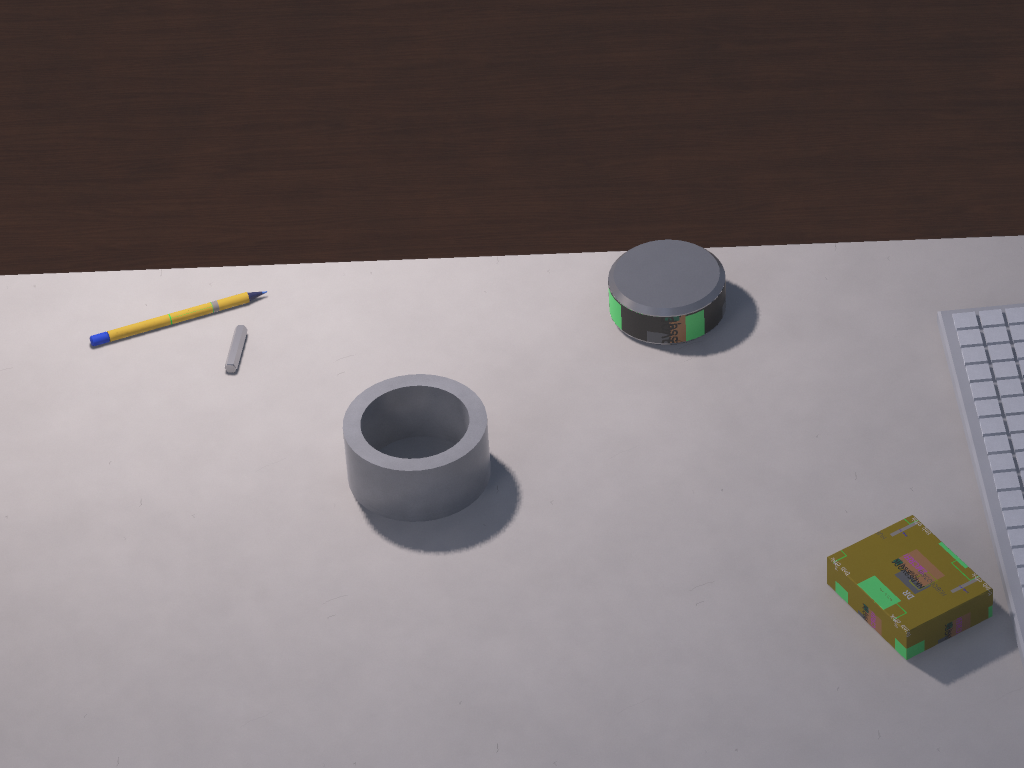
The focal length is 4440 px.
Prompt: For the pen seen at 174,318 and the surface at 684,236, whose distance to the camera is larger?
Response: That's the surface at 684,236.

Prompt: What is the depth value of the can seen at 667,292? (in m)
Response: I'd say 3.20 m.

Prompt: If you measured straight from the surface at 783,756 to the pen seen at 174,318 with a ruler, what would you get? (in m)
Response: It's about 0.62 m.

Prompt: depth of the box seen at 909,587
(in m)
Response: Depth: 2.97 m.

